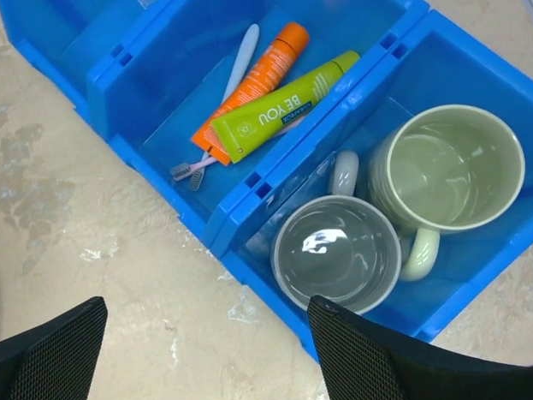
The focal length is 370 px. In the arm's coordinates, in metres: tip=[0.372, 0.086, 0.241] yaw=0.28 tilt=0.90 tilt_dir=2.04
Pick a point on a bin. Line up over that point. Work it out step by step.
Bin: at (233, 218)
Going straight down, the gripper lands at: (254, 281)
Offset right in the image ≈ -0.009 m
Offset up in the image ≈ 0.046 m
Image right, in the arm's axes = (cos(yaw), sin(yaw)) = (cos(0.28), sin(0.28)) = (0.961, 0.276)
Image up, in the arm's axes = (-sin(yaw), cos(yaw)) = (-0.276, 0.961)
Move = offset right * image right + offset up * image up = -0.009 * (0.961, 0.276) + 0.046 * (-0.276, 0.961) = (-0.021, 0.042) m
Goal = tip + move = (0.372, 0.086) + (-0.021, 0.042) = (0.351, 0.128) m
Distance to move = sqrt((-0.021)^2 + 0.042^2) = 0.047 m
Lined up to begin with (within 0.02 m)? 0.047 >= 0.02, so no
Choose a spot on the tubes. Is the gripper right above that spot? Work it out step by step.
Tubes: at (284, 103)
Going straight down, the gripper lands at: (254, 281)
Offset right in the image ≈ 0.028 m
Offset up in the image ≈ 0.160 m
Image right, in the arm's axes = (cos(yaw), sin(yaw)) = (cos(0.28), sin(0.28)) = (0.961, 0.276)
Image up, in the arm's axes = (-sin(yaw), cos(yaw)) = (-0.276, 0.961)
Move = offset right * image right + offset up * image up = 0.028 * (0.961, 0.276) + 0.160 * (-0.276, 0.961) = (-0.017, 0.161) m
Goal = tip + move = (0.372, 0.086) + (-0.017, 0.161) = (0.355, 0.247) m
Distance to move = sqrt((-0.017)^2 + 0.161^2) = 0.162 m
Lined up (within 0.02 m)? 0.162 >= 0.02, so no
